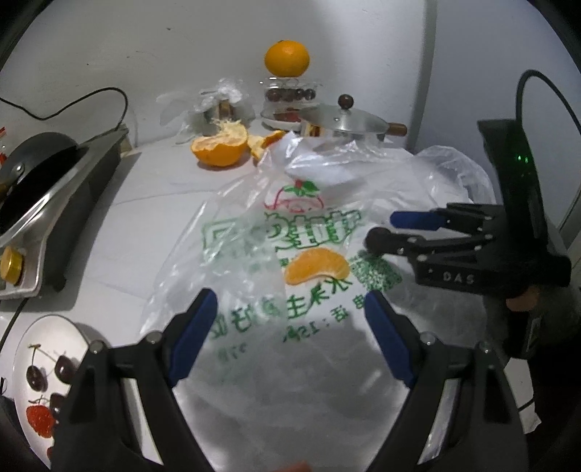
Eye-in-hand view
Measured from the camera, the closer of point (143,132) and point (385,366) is point (385,366).
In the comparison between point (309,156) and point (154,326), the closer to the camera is point (154,326).
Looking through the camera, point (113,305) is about 163 mm away.
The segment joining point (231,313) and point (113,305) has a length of 129 mm.
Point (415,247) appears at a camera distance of 145 mm.
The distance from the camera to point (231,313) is 171 mm.
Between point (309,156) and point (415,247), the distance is 119 mm.
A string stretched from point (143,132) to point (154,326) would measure 527 mm.
